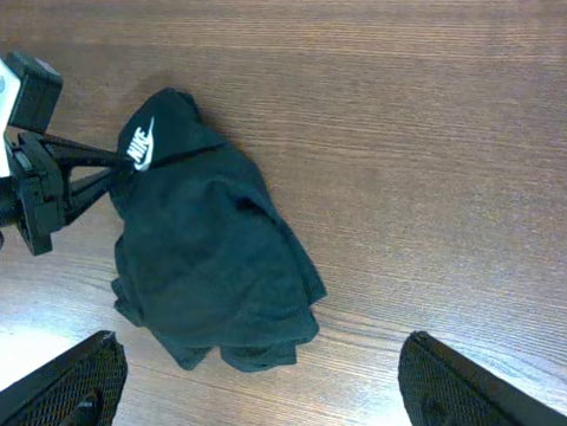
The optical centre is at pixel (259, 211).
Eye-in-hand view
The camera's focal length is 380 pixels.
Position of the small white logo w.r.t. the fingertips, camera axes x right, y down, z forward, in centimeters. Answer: (-10.9, -9.5, 25.7)
